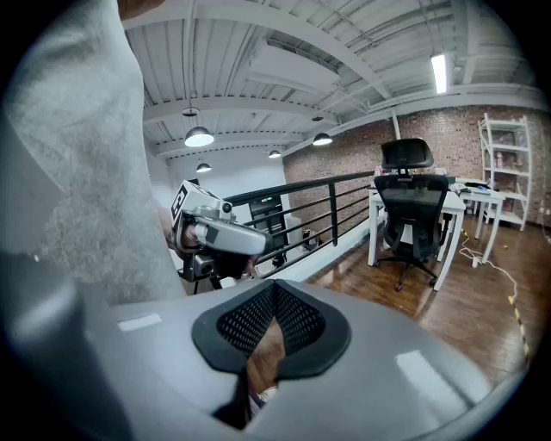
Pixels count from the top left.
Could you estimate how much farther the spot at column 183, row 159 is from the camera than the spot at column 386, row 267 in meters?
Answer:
3.35
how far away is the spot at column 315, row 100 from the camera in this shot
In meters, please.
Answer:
2.48
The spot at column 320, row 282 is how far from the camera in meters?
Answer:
1.18
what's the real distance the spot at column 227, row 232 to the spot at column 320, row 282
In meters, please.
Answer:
1.32
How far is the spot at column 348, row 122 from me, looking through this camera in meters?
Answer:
3.06
